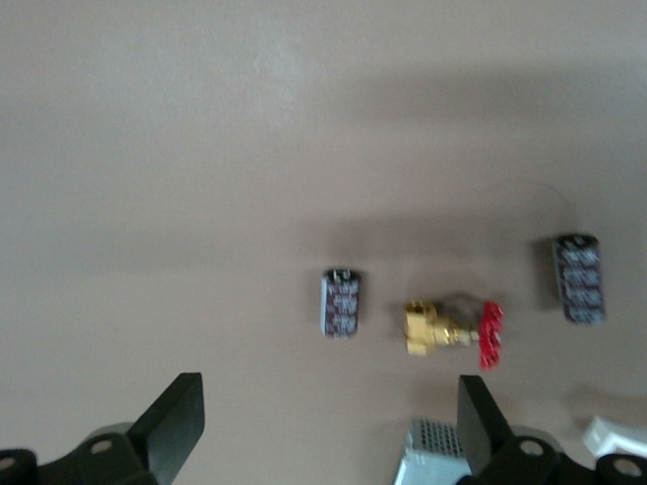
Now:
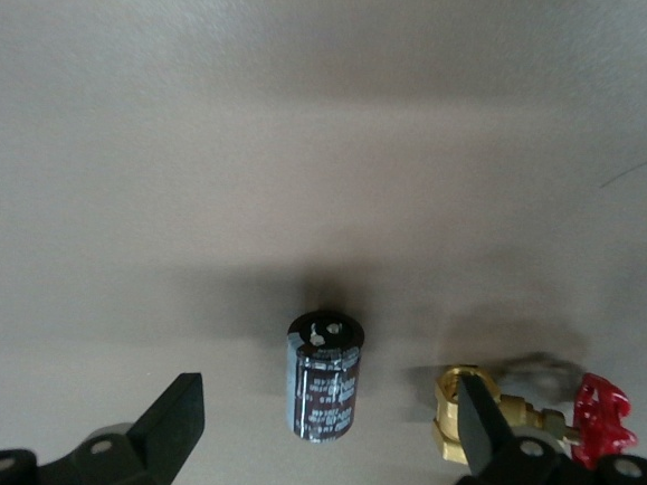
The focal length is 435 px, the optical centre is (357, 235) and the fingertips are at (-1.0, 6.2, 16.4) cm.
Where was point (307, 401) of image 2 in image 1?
[332, 312]
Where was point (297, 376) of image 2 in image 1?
[327, 296]
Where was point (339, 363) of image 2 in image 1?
[348, 290]
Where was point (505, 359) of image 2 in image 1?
[442, 295]
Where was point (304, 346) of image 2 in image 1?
[330, 281]
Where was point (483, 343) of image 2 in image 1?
[429, 286]
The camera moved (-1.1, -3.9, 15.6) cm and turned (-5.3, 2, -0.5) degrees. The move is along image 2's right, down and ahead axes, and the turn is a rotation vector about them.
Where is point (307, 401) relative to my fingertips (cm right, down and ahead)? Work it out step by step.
Same point in image 1: (332, 312)
Lens distortion: small
With the camera's turn undone = (332, 312) rotated by (5.3, -2, 0.5) degrees = (317, 271)
Disparity in y = 271 − 401 = -130 px
Pixels from centre = 271 − 235 = 36 px
Depth = (focal length × move down − pixels from centre × move ahead) ÷ disparity = (435 × (-3.9) − 36 × 15.6) ÷ (-130) = (-1696.5 − 561.6) ÷ (-130) = -2258.1 ÷ (-130) = 17.4 cm
Right of the camera = (x − centre x) × depth ÷ focal length = (307 − 357) × 17.4 ÷ 435 = -2.0 cm
Down from the camera = (y − centre y) × depth ÷ focal length = (401 − 235) × 17.4 ÷ 435 = 6.6 cm
Offset = (right, down, depth) − fingertips = (-2.0, 6.6, 17.4) − (-1.0, 6.2, 16.4) = (-1.0, 0.4, 1.0) cm
Between the fingers? maybe
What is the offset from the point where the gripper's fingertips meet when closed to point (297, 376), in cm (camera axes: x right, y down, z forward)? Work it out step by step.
Same point in image 1: (327, 296)
Lens distortion: small
With the camera's turn undone = (327, 296) rotated by (5.3, -2, 0.5) degrees = (312, 255)
Disparity in y = 255 − 376 = -121 px
Pixels from centre = 255 − 235 = 20 px
Depth = (focal length × move down − pixels from centre × move ahead) ÷ disparity = (435 × (-3.9) − 20 × 15.6) ÷ (-121) = (-1696.5 − 312) ÷ (-121) = -2008.5 ÷ (-121) = 16.6 cm
Right of the camera = (x − centre x) × depth ÷ focal length = (297 − 357) × 16.6 ÷ 435 = -2.3 cm
Down from the camera = (y − centre y) × depth ÷ focal length = (376 − 235) × 16.6 ÷ 435 = 5.4 cm
Offset = (right, down, depth) − fingertips = (-2.3, 5.4, 16.6) − (-1.0, 6.2, 16.4) = (-1.3, -0.8, 0.2) cm
Between the fingers? yes
